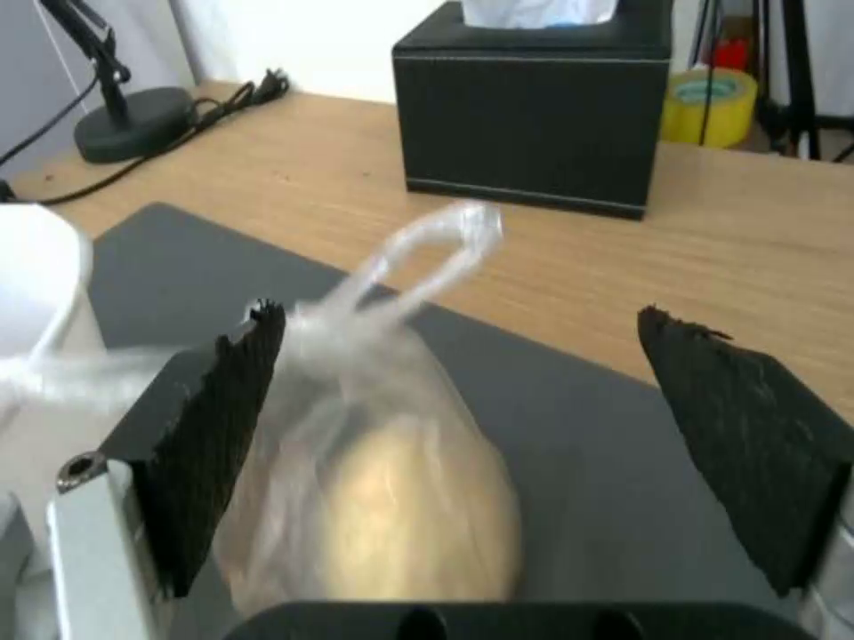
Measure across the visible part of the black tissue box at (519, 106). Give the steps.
Physical size ≈ 16.9 cm
Edge pixels: (398, 104), (661, 109)
Size in pixels = √((661 − 398)² + (109 − 104)²) = 263 px
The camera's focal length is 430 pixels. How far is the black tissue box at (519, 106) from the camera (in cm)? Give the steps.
Depth = focal length × physical size ÷ size in pixels = 430 × 16.9 ÷ 263 = 27.6 cm
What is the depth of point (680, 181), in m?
0.304
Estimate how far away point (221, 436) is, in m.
0.090
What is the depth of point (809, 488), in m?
0.074
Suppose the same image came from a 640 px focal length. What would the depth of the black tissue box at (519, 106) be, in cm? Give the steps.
Depth = focal length × physical size ÷ size in pixels = 640 × 16.9 ÷ 263 = 41.1 cm
